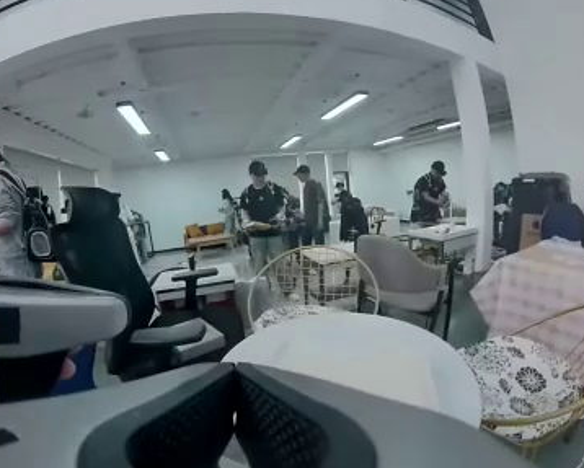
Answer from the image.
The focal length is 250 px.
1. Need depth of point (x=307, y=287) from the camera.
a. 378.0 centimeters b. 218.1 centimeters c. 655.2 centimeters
b.
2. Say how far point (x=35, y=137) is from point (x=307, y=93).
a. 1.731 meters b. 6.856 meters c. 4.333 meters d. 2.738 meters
c.
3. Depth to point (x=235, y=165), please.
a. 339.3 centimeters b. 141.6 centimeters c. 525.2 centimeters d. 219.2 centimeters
c.
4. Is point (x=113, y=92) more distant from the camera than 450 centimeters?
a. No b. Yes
a.
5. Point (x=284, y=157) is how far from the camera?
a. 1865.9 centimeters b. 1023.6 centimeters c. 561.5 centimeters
c.
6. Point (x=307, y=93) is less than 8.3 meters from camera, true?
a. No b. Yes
b.
